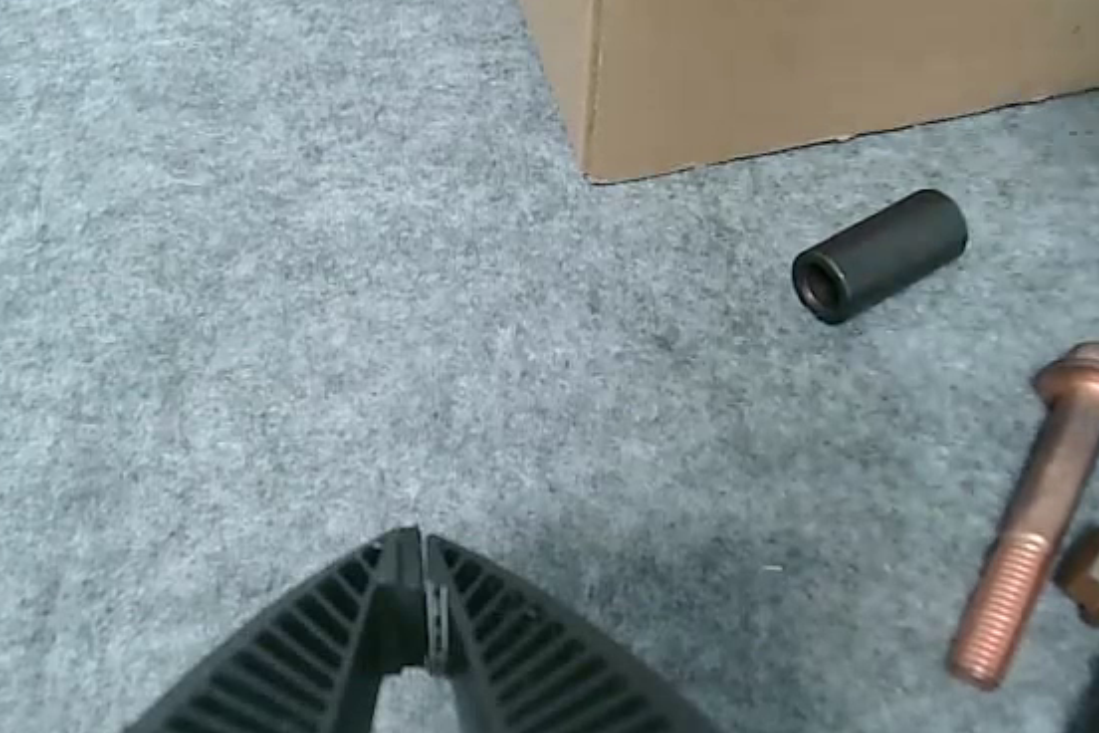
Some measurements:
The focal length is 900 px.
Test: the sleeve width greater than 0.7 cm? yes
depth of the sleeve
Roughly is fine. 20 cm
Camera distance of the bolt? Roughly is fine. 17 cm
